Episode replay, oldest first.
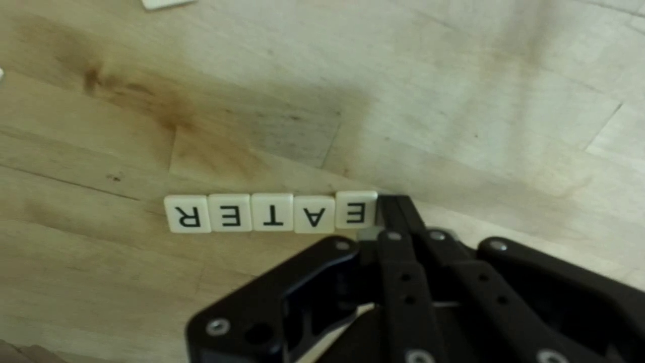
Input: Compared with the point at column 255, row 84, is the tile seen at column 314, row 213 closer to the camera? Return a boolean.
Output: False
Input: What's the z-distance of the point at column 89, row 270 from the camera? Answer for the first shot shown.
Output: 185 mm
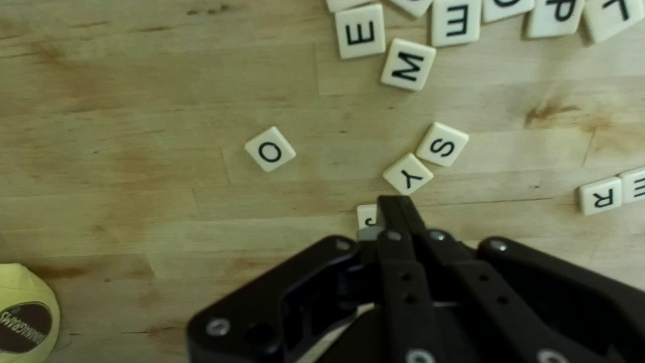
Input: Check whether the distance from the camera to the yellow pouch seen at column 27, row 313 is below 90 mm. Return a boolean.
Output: False
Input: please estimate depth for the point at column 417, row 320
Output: 79 mm
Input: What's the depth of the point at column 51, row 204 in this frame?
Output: 208 mm
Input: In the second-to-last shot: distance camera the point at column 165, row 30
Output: 129 mm
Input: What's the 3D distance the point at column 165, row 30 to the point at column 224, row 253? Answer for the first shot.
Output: 103 mm
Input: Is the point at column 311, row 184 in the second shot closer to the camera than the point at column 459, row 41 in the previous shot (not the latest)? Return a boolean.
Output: False
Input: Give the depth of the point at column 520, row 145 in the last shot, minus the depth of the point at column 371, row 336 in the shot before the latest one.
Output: 97 mm
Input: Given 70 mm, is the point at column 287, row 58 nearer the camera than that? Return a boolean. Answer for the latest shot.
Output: False
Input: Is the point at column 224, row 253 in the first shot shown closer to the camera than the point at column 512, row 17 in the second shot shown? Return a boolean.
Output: False
